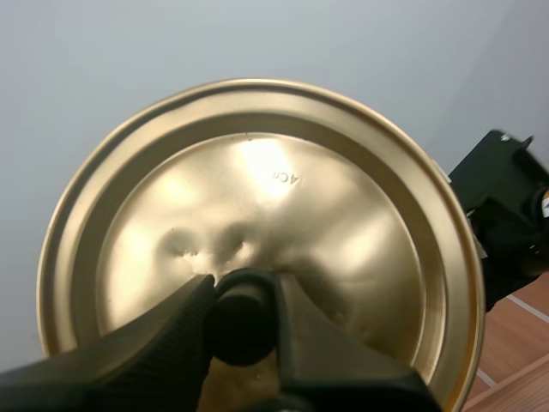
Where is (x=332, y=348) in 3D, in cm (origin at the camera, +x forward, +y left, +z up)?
(6.8, -1.1, -2.9)

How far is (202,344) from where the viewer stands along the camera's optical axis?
4.12 inches

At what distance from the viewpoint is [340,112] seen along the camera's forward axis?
130 millimetres

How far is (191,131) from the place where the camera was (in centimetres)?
13.8

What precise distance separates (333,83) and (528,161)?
26.2 cm

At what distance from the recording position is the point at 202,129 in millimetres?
138

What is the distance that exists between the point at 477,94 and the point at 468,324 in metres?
0.508

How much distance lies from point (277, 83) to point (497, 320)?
68.7cm

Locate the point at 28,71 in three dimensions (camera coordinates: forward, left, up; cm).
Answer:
(35.2, 26.9, 14.3)

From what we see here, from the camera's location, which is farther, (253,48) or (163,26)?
(253,48)

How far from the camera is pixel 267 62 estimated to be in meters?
0.417

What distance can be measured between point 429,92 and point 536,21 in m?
0.200

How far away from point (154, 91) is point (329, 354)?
0.399 metres

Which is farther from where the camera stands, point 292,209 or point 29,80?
point 29,80

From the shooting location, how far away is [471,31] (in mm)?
479

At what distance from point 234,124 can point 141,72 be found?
0.307 m

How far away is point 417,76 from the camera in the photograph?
0.480 meters

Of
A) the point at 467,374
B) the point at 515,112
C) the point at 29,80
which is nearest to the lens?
the point at 467,374

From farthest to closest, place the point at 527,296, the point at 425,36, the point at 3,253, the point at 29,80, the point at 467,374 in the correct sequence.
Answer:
the point at 527,296 → the point at 425,36 → the point at 3,253 → the point at 29,80 → the point at 467,374

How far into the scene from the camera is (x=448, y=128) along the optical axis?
0.524m

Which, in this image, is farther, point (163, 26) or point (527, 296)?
point (527, 296)

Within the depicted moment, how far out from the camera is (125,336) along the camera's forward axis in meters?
0.077

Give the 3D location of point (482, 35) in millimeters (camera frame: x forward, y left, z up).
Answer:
(487, -298, 250)
